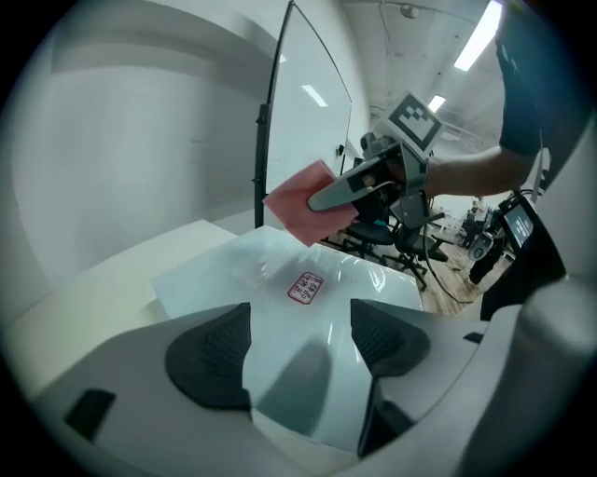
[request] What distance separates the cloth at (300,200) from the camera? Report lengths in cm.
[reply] About 18.9 centimeters from the camera.
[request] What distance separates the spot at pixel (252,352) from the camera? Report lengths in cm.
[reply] About 9.7 centimeters from the camera.
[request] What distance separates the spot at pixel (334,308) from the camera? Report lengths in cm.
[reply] About 14.9 centimeters from the camera.
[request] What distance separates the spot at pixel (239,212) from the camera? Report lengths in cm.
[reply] About 81.2 centimeters from the camera.
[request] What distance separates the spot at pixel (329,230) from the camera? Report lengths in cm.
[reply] About 19.9 centimeters from the camera.
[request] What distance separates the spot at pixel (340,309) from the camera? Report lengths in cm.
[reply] About 14.9 centimeters from the camera.
